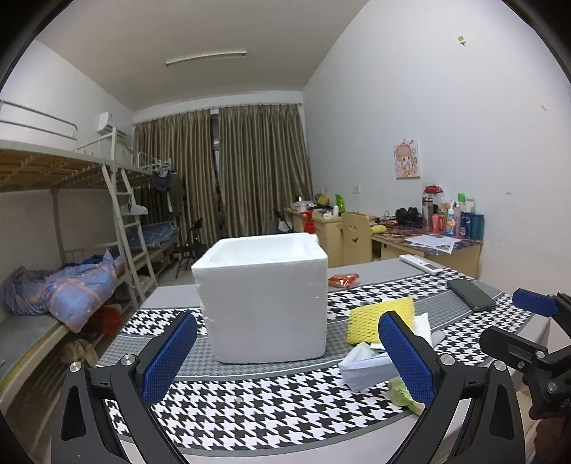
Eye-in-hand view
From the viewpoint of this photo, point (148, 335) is 0.4 m away.
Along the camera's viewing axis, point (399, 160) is 1.6 m out.
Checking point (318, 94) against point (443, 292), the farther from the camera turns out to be point (318, 94).
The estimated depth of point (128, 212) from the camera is 1.7 m.
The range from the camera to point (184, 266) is 3.3 m.
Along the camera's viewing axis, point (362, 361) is 0.2 m out.
